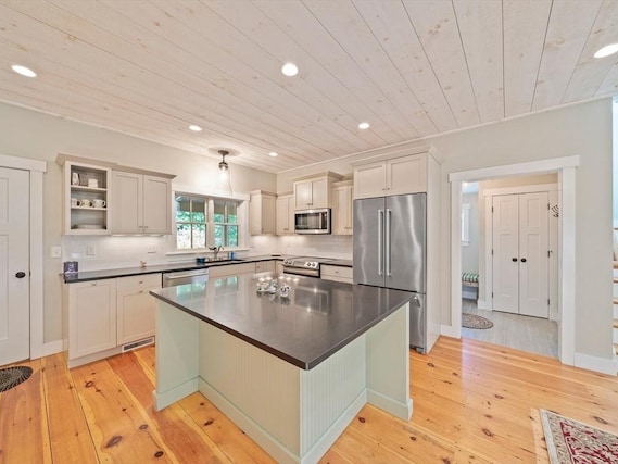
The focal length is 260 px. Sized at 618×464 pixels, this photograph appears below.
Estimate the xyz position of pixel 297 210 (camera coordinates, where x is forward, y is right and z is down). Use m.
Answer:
(4.69, -0.22, -0.40)

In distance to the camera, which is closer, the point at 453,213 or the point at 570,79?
the point at 570,79

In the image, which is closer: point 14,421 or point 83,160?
point 14,421

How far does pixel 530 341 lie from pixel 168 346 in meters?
4.12

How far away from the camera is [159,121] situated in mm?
3018

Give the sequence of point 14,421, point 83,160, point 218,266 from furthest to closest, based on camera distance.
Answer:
1. point 218,266
2. point 83,160
3. point 14,421

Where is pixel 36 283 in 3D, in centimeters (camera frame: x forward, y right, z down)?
(281, -301, 56)

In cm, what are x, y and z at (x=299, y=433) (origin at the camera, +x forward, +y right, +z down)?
(141, -5, 109)

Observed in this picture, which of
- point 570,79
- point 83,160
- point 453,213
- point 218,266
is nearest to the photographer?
point 570,79

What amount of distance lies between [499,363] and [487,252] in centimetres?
243

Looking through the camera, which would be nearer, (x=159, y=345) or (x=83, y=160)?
(x=159, y=345)

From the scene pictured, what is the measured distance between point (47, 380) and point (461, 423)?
3576 mm

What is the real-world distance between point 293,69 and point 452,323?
11.4 ft

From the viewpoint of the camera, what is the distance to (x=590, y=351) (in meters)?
2.68

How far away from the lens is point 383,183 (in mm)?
3317

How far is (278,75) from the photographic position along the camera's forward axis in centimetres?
214

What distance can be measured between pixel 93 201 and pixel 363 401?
3.62 m

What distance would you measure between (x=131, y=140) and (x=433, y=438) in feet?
14.9

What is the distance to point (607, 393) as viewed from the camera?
227cm

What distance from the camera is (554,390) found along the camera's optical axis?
2.32m

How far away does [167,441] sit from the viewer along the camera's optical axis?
170cm

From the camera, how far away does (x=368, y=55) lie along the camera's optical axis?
1920 mm

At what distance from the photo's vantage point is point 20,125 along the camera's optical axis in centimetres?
271
